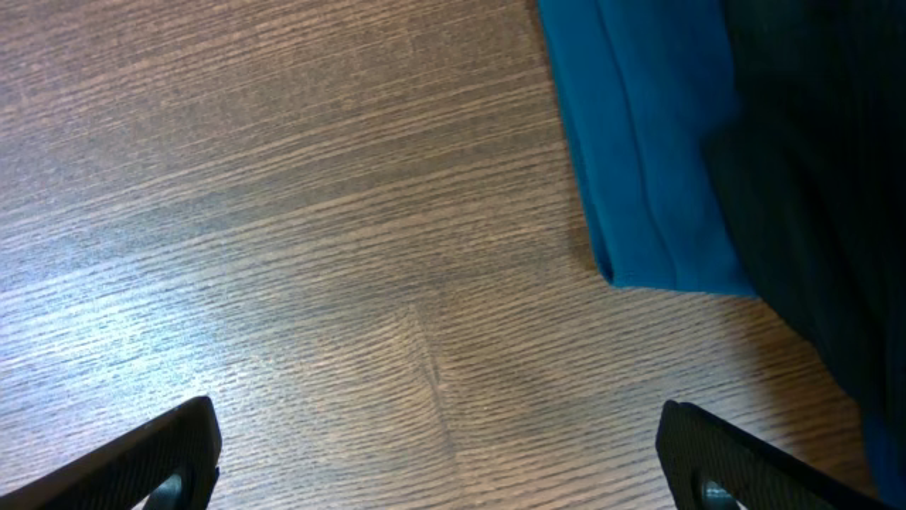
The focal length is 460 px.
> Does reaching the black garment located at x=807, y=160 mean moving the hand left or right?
Right for the black garment located at x=807, y=160.
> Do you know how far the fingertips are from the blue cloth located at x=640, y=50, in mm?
Roughly 139 millimetres.
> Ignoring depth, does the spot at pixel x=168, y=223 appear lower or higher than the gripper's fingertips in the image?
The spot at pixel x=168, y=223 is higher in the image.
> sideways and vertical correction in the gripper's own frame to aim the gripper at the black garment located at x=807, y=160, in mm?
You'd move 108 millimetres to the right and 40 millimetres up.
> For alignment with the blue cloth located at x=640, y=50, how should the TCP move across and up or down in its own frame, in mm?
The sideways and vertical offset from the gripper's axis to the blue cloth located at x=640, y=50 is 65 millimetres to the right and 70 millimetres up.
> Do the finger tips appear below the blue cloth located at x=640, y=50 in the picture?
Yes.
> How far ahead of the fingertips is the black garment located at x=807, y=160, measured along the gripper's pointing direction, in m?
Around 0.065 metres to go.
